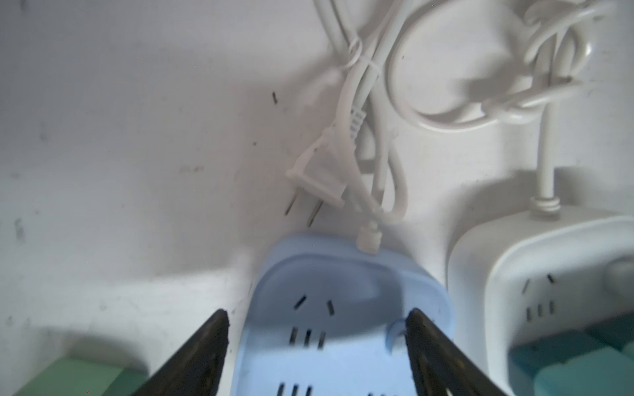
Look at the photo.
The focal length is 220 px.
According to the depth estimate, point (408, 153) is 0.119 meters from the camera.
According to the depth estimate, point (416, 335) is 0.085 meters from the camera.
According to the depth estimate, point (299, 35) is 0.106 meters from the camera.
